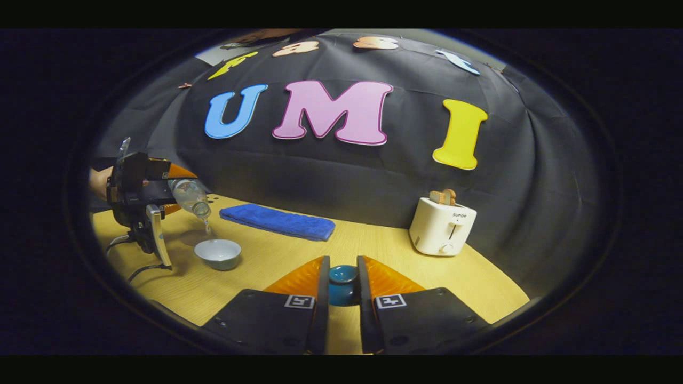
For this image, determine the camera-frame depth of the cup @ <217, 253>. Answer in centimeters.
about 22.9 cm
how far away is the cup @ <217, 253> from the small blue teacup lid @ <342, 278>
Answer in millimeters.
about 258 mm
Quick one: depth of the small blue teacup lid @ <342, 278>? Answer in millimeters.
about 110 mm
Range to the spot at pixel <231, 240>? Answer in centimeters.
about 32.3 cm
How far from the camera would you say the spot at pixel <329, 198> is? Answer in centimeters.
about 55.3 cm
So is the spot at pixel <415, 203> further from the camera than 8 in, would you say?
yes
